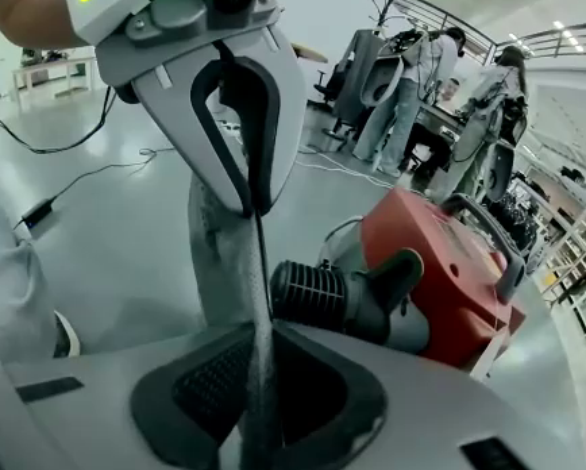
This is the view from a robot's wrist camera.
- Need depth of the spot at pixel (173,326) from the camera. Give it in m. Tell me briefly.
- That's 0.421 meters.
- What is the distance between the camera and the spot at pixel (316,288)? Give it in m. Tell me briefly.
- The spot at pixel (316,288) sits about 0.149 meters away.
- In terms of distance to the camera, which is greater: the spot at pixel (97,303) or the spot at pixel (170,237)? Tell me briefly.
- The spot at pixel (170,237) is further away.
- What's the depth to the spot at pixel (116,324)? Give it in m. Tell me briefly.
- I'd estimate 0.362 meters.
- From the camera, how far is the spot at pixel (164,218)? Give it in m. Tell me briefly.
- Roughly 0.642 meters from the viewpoint.
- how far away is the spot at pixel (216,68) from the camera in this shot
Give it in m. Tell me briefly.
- Maybe 0.092 meters.
